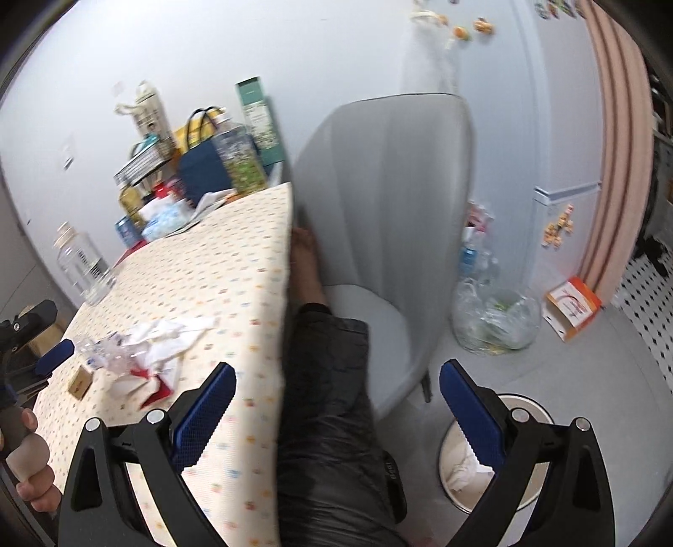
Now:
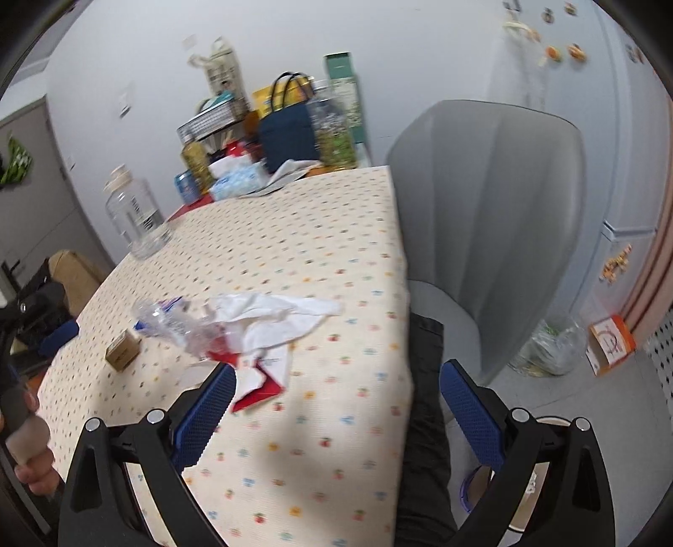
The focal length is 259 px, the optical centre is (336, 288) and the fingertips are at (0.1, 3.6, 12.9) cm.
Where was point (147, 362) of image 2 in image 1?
[97, 389]
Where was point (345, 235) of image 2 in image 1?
[234, 258]
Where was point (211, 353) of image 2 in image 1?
[131, 371]
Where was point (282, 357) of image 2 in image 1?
[174, 367]
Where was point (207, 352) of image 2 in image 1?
[129, 370]
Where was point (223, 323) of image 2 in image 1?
[132, 346]
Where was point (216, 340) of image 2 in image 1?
[131, 360]
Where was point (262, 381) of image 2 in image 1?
[158, 386]
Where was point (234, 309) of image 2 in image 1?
[140, 334]
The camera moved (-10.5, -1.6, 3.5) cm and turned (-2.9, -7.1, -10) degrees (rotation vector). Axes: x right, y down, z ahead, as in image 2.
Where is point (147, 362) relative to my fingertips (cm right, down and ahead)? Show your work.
Same point in image 1: (97, 389)
Lens distortion: too large to triangulate
Estimated depth ≈ 23.7 cm
Right of the camera ≈ -22.4 cm
Down from the camera ≈ 8.8 cm
Offset = (right, down, depth) - fingertips = (-22.4, 8.8, 23.7) - (0.1, 3.6, 12.9) = (-22.5, 5.2, 10.8) cm
Would closing now pinch that exact spot? no
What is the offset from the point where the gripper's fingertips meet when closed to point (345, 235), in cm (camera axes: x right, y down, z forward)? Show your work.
Same point in image 1: (234, 258)
Lens distortion: too large to triangulate
Estimated depth ≈ 33.9 cm
Right of the camera = (x - centre x) * depth / focal length = (345 - 336) * 33.9 / 259 = 1.2 cm
Down from the camera = (y - centre y) * depth / focal length = (235 - 288) * 33.9 / 259 = -6.9 cm
Offset = (right, down, depth) - fingertips = (1.2, -6.9, 33.9) - (0.1, 3.6, 12.9) = (1.1, -10.5, 21.0) cm
Would closing now pinch that exact spot? no
